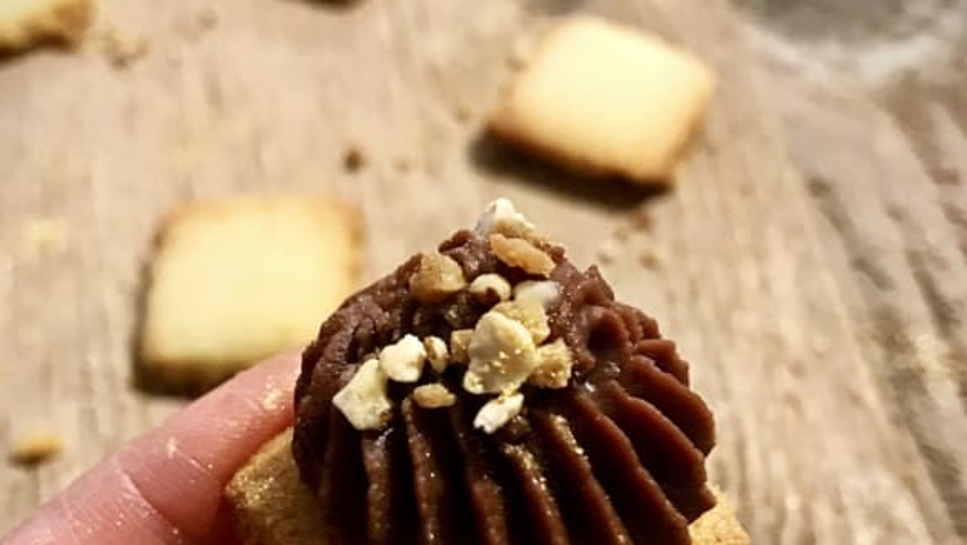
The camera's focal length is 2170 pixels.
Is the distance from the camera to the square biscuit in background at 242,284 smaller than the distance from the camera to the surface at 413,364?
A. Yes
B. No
B
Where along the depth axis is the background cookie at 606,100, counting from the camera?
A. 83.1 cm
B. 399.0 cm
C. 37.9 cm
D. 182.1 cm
C
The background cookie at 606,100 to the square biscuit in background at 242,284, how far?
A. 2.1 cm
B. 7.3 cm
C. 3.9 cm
B
